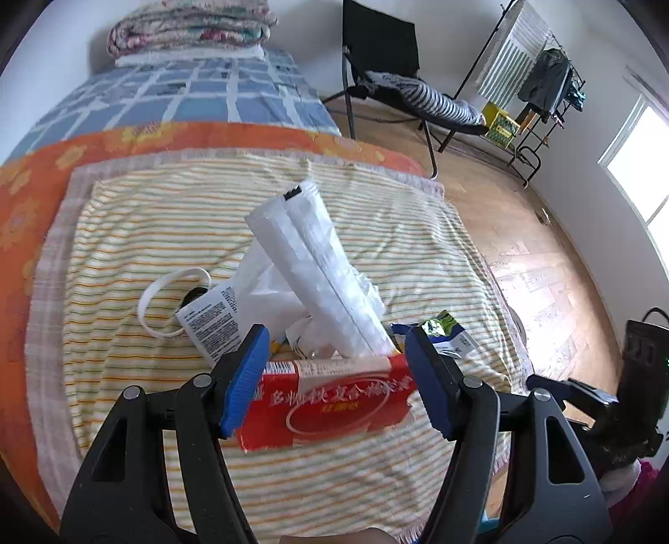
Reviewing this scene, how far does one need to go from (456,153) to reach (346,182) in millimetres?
1774

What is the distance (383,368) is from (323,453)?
3.75 inches

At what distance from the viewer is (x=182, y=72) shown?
1.883 feet

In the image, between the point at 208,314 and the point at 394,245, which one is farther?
the point at 394,245

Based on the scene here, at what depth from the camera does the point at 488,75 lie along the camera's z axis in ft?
3.794

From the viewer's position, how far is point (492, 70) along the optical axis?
3.662ft

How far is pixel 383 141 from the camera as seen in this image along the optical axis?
1.338 metres

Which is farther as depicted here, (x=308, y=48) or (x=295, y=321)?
(x=308, y=48)

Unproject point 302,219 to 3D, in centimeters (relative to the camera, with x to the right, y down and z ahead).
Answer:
(-1.7, -2.2, 12.7)

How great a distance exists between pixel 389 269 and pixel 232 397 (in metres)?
0.258

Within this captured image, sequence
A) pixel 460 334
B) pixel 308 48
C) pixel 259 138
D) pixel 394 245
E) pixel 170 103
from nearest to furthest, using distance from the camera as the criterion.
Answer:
1. pixel 460 334
2. pixel 394 245
3. pixel 259 138
4. pixel 170 103
5. pixel 308 48

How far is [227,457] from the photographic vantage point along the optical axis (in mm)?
140

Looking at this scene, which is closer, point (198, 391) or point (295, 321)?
point (198, 391)

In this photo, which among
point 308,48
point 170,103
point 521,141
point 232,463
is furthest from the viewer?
point 521,141

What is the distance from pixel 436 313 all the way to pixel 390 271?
7.7 cm

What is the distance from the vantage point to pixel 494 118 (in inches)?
56.73

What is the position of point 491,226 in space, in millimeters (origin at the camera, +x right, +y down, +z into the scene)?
(842, -206, 1209)

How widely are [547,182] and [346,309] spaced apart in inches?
122.97

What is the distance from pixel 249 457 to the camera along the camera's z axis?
147 mm

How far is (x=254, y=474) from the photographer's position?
5.48 inches

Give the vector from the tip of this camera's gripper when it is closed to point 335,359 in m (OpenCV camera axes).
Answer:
(0.000, 0.024, 0.022)

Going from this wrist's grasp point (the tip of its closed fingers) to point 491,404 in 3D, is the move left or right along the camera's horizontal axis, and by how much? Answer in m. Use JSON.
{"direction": "right", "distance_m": 0.049}

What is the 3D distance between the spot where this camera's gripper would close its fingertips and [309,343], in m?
0.034

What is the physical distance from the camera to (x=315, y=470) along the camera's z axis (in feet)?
0.511

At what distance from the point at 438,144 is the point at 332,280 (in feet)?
6.069

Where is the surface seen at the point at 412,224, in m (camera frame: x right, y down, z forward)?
(0.116, -0.060, 0.375)

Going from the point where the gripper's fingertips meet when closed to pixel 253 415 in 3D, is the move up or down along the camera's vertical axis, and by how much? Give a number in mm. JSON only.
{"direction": "down", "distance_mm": 57}
